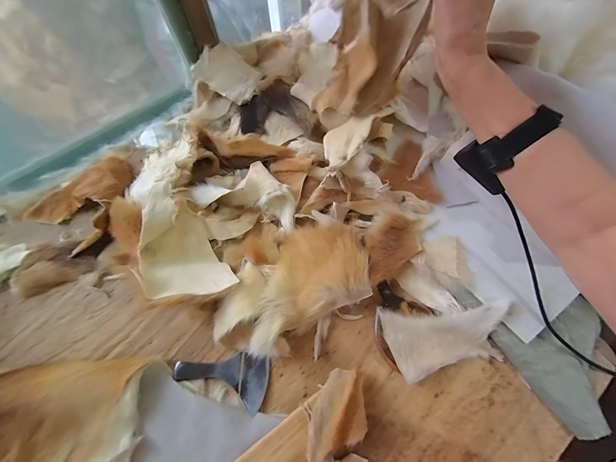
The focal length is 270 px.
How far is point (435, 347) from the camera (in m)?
0.37
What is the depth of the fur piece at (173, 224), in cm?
43.2
